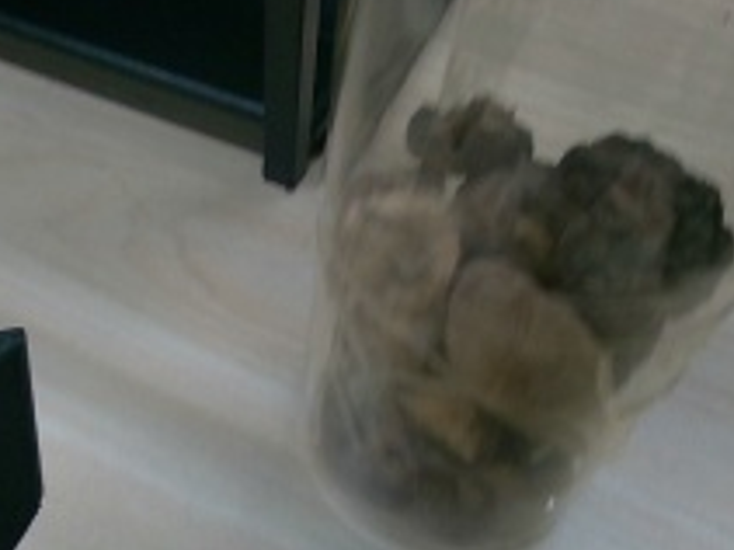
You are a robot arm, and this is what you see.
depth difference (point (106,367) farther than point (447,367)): 0.059 m.
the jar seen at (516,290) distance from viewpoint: 0.101 m.
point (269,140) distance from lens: 0.207 m.
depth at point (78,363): 0.172 m.
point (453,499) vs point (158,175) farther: Point (158,175).
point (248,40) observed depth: 0.228 m.
